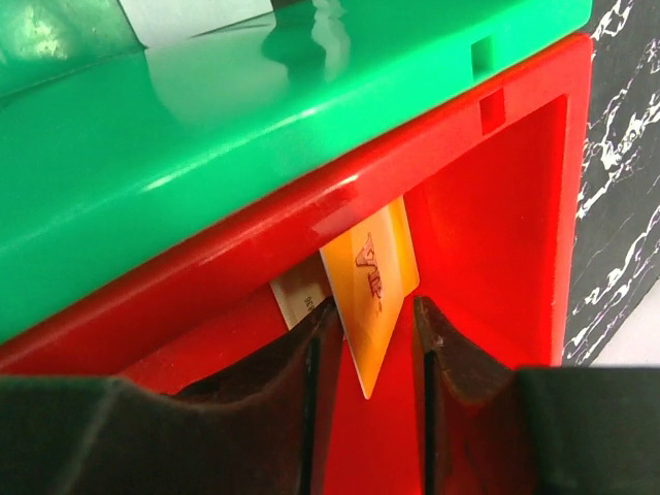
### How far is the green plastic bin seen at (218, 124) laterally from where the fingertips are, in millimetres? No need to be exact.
Left: 16 millimeters.

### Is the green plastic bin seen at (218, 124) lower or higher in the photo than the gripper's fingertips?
The green plastic bin seen at (218, 124) is higher in the photo.

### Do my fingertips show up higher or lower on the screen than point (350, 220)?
The fingertips are lower in the image.

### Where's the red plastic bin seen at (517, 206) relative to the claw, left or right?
Right.

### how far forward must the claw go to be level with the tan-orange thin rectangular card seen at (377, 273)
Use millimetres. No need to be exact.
15 millimeters.

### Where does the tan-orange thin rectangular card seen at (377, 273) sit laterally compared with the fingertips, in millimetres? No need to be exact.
Right: 1 millimeter.

